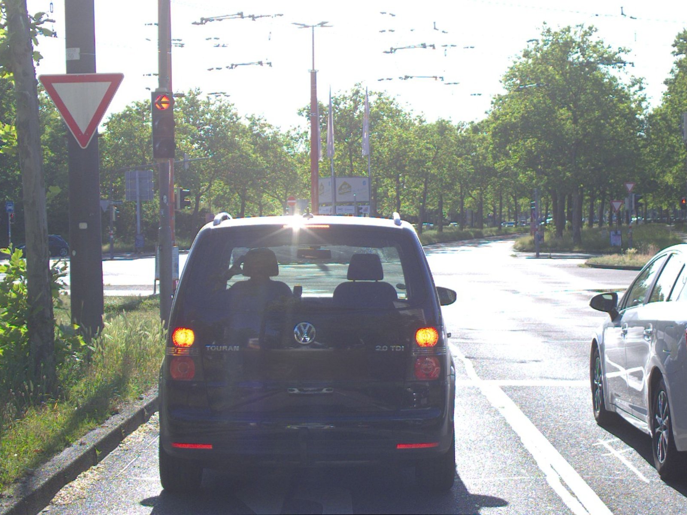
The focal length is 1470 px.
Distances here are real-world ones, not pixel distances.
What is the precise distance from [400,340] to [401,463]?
659mm

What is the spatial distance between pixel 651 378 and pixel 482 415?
2.79 metres

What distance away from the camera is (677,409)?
9.06 meters

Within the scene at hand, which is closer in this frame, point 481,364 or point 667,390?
point 667,390

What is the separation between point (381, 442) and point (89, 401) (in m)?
4.73

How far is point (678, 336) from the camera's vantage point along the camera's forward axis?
8.91 m

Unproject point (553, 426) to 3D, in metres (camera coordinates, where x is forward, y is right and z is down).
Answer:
(11.60, 1.66, 1.33)

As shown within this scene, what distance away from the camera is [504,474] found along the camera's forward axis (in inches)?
369

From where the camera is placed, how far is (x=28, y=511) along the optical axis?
7.57 metres

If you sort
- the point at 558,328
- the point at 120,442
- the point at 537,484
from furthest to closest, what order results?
the point at 558,328, the point at 120,442, the point at 537,484

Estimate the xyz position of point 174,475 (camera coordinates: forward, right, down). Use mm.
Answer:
(8353, -955, 1229)

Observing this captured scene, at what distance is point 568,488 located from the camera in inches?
343

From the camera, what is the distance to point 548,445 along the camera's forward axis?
35.0ft

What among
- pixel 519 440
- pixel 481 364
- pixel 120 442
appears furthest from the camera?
pixel 481 364

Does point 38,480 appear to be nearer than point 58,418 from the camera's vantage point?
Yes

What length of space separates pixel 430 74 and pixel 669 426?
27954 millimetres

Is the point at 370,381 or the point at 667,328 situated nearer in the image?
the point at 370,381

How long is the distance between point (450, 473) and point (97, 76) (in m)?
7.57

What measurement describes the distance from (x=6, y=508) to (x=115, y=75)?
24.9 feet

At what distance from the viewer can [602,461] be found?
992 cm

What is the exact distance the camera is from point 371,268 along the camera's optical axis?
8.23 m

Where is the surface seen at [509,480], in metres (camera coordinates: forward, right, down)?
(9.26, 1.05, 1.40)

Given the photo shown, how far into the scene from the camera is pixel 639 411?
10348mm
